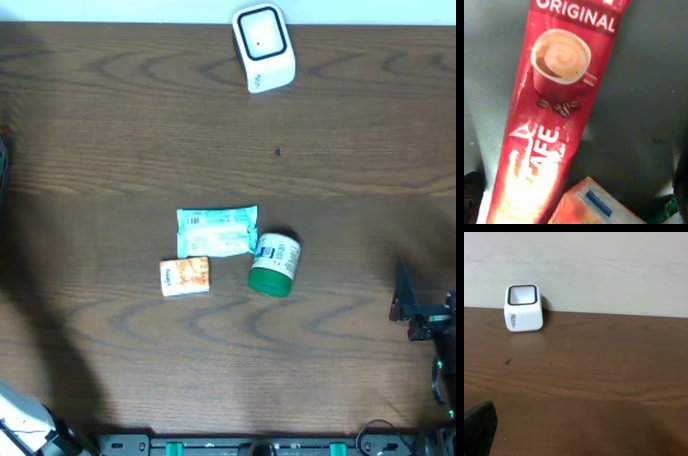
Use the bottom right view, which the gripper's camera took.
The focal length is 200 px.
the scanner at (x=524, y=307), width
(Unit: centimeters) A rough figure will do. approx. 8 cm
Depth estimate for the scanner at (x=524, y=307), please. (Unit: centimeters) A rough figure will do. approx. 47 cm
